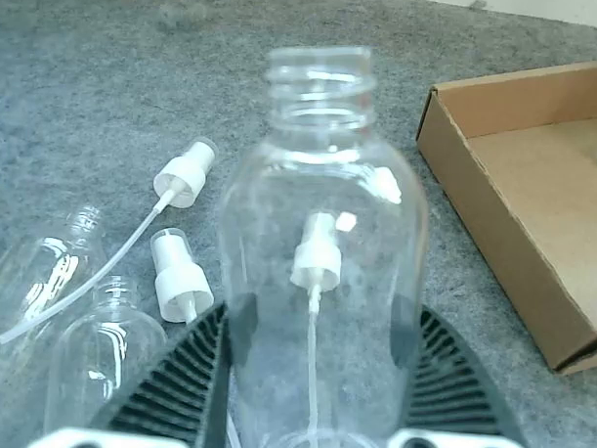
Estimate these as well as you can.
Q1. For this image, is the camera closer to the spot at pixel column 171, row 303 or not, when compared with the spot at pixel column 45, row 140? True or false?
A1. True

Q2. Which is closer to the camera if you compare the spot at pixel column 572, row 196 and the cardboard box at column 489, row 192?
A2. cardboard box at column 489, row 192

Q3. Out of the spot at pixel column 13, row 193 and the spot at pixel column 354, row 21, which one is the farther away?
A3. spot at pixel column 354, row 21

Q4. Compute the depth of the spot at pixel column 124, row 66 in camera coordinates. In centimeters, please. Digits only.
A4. 32.1

